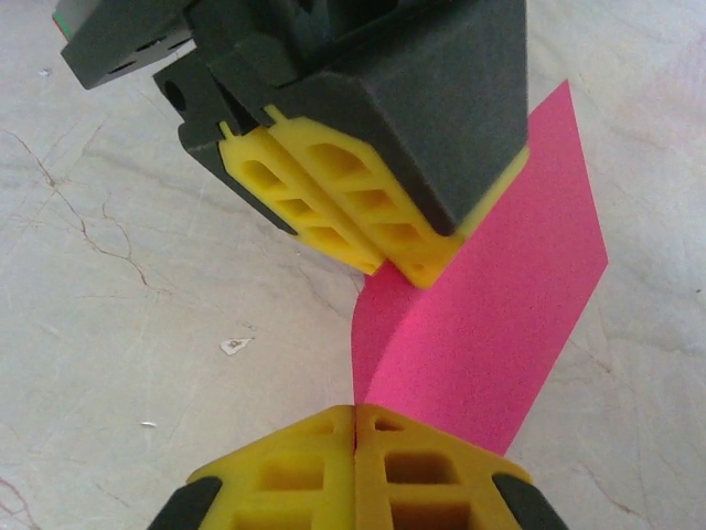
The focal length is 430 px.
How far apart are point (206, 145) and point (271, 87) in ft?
0.103

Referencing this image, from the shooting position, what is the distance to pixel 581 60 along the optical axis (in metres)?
0.298

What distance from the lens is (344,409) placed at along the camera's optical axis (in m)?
0.087

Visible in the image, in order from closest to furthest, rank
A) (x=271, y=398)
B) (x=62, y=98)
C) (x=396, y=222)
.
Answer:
(x=396, y=222) < (x=271, y=398) < (x=62, y=98)

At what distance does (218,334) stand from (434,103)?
0.112 m

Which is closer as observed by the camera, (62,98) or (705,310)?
(62,98)

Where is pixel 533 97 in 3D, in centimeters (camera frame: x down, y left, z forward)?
(-10.2, -11.2, 26.1)

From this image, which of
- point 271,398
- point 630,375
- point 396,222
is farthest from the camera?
point 630,375

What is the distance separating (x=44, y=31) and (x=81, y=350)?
0.142m

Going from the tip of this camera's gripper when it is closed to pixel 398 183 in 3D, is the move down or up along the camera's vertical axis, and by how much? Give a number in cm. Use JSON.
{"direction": "up", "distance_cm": 4.9}

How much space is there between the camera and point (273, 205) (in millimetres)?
102

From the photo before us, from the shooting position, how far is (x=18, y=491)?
0.385 feet

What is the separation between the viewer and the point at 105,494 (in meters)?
0.122

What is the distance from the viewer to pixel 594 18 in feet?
1.084

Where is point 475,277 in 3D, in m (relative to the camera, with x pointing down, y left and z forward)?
(0.004, -0.052, 0.174)

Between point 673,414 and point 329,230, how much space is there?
18.7 cm

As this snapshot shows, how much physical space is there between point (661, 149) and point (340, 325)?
0.838 feet

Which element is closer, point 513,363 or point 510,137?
point 510,137

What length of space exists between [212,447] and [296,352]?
0.133 ft

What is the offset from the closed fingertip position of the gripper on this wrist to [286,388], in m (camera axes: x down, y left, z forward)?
(0.007, 0.023, 0.056)

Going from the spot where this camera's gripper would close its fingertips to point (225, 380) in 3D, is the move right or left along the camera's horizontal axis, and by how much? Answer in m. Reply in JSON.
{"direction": "left", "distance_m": 0.042}

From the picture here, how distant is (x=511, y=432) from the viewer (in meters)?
0.165

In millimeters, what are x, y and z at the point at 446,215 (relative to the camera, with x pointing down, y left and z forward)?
(-9, -18, 77)

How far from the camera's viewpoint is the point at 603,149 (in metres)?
0.260

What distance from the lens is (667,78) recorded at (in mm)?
322

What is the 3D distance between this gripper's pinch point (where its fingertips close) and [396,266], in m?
0.040

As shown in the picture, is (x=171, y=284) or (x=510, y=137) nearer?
(x=510, y=137)
